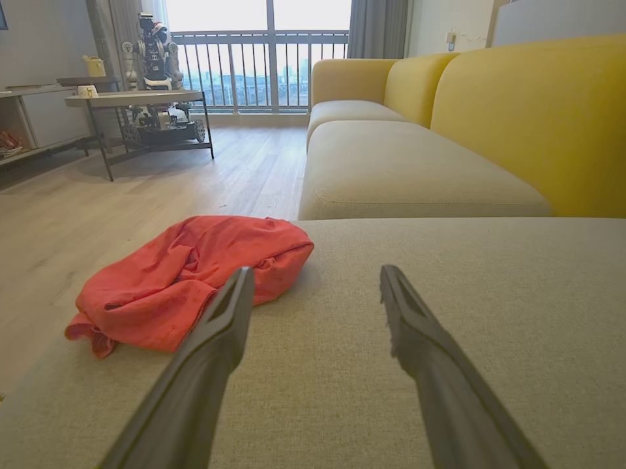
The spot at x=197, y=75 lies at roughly 147 inches from the camera.
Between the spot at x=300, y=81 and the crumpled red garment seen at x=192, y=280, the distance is 152 inches.
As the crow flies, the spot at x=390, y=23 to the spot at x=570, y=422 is 150 inches.
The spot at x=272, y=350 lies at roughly 10 inches from the camera.
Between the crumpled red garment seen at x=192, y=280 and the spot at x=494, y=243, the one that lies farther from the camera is the spot at x=494, y=243.
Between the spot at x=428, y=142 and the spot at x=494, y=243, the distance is 31 inches.
